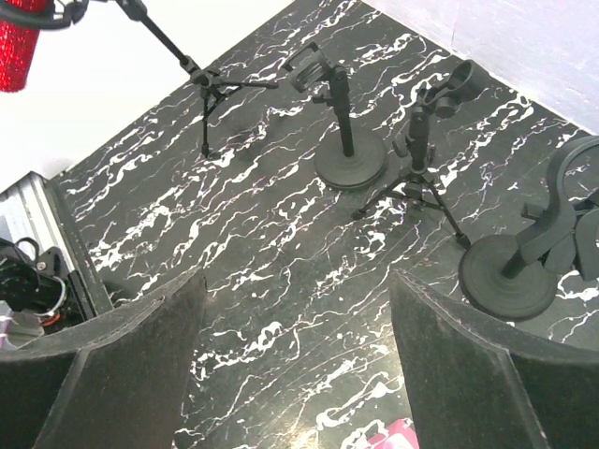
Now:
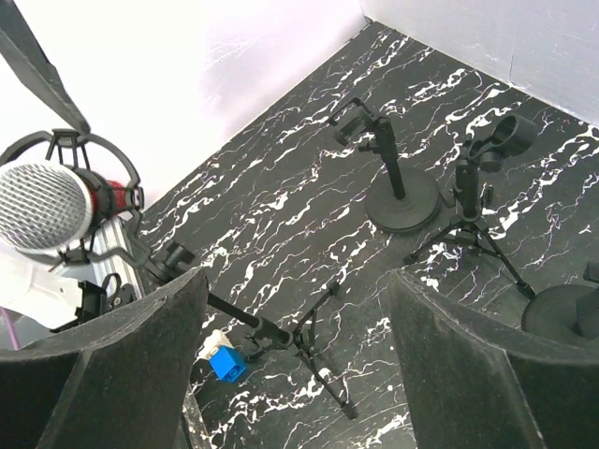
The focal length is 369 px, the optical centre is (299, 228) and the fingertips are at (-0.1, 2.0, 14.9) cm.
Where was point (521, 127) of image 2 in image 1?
[476, 73]
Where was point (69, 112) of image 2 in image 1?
out of view
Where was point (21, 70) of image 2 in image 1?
out of view
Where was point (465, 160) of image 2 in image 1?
[420, 107]
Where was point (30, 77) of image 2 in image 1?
out of view
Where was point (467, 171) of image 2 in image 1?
[421, 119]
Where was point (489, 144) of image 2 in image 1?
[445, 89]
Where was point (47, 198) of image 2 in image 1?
out of view
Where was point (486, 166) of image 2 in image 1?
[441, 110]
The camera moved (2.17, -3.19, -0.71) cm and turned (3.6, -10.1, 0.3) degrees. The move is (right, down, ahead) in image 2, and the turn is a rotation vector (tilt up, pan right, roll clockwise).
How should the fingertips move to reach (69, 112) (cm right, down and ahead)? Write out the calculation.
Same point in image 1: out of view, so can't triangulate
Depth ≈ 22.3 cm
Right of the camera ≈ -14.1 cm
Down from the camera ≈ -7.1 cm
From the fingertips = (right, down, depth) − fingertips = (-14.1, -7.1, 22.3) − (-0.1, 2.0, 14.9) = (-14.0, -9.1, 7.4) cm
Would the fingertips close on that exact spot? no
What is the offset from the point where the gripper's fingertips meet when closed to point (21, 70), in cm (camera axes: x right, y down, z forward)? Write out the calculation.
Same point in image 1: out of view, so can't triangulate
Depth ≈ 21.8 cm
Right of the camera ≈ -16.7 cm
Down from the camera ≈ -9.5 cm
From the fingertips = (right, down, depth) − fingertips = (-16.7, -9.5, 21.8) − (-0.1, 2.0, 14.9) = (-16.6, -11.5, 6.9) cm
Would the fingertips close on that exact spot? no
